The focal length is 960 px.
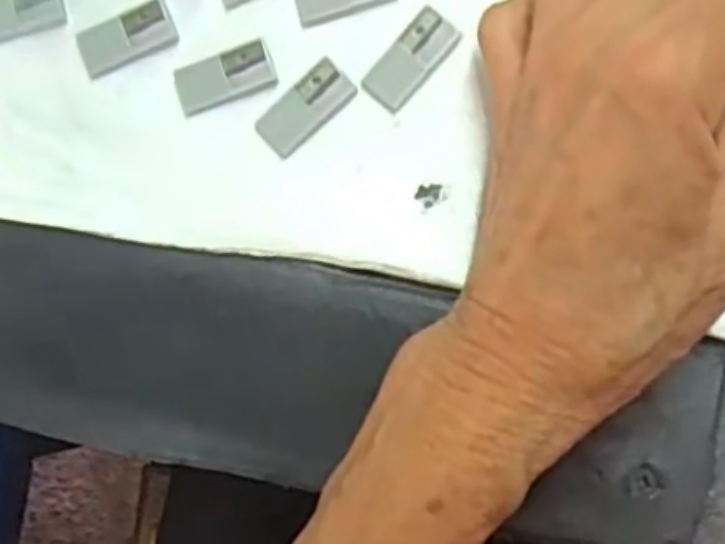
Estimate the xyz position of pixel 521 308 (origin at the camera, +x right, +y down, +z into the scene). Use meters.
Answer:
(0.033, 0.008, 0.202)

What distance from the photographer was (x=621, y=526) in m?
0.243

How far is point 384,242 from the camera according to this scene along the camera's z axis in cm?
26.1

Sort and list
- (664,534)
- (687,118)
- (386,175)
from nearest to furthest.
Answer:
(687,118) → (664,534) → (386,175)

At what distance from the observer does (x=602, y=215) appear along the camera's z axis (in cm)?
19.5

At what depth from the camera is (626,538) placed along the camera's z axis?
24.3cm

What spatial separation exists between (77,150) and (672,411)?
0.176 metres

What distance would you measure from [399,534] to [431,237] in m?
0.087

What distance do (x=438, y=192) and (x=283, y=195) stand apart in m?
0.042

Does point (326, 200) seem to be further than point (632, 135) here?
Yes

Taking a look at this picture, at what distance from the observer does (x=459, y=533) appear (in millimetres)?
205

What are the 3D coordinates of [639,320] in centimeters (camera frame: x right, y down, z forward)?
(5.5, 1.0, 19.6)

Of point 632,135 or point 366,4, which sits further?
point 366,4

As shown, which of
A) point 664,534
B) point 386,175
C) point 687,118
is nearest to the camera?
point 687,118

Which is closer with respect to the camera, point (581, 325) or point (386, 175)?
point (581, 325)

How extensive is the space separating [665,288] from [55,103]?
17.7 cm

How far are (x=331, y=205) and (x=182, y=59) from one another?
6.1 cm

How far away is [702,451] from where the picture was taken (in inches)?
9.61

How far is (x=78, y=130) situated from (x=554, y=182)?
14.3 centimetres

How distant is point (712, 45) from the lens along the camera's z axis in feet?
0.624

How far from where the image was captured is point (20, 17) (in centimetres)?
27.7

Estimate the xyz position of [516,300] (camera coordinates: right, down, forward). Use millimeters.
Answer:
(32, 6, 203)

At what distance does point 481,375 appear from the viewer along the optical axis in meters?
0.207
